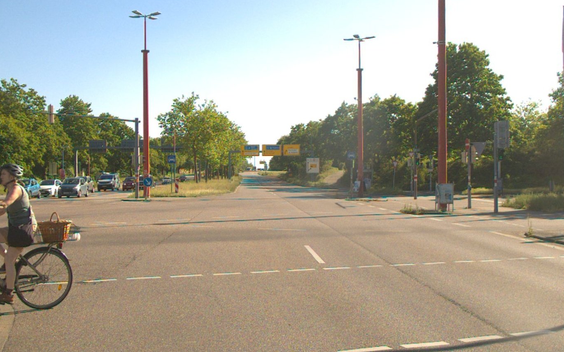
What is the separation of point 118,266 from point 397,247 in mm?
6468

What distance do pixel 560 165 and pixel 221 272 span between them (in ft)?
215

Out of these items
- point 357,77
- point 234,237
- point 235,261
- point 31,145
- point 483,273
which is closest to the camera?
point 483,273

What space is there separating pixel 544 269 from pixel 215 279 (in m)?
5.89

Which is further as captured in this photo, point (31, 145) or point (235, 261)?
point (31, 145)

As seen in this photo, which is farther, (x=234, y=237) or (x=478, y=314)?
(x=234, y=237)

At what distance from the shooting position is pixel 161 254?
521 inches

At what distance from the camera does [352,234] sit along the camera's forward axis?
18.6 meters

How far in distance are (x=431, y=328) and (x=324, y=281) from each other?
3.28 metres

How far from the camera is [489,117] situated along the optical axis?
6397 centimetres

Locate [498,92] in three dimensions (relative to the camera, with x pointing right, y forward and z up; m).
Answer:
(20.95, 65.75, 7.75)

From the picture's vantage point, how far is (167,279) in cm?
1026

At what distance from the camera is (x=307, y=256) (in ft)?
43.6

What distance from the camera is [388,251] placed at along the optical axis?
14.5m

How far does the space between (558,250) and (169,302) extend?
398 inches

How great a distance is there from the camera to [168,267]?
37.7 ft

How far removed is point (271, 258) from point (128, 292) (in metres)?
4.39

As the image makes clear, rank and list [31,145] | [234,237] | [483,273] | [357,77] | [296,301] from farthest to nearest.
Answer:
[31,145]
[357,77]
[234,237]
[483,273]
[296,301]

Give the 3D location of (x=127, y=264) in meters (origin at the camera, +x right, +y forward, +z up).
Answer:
(-2.80, 11.89, -1.53)

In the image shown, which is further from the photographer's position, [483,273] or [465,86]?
[465,86]

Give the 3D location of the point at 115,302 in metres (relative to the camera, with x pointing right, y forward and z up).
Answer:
(-2.13, 8.40, -1.55)

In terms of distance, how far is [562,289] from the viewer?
9842 mm

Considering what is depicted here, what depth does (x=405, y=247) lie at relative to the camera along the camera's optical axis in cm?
1525
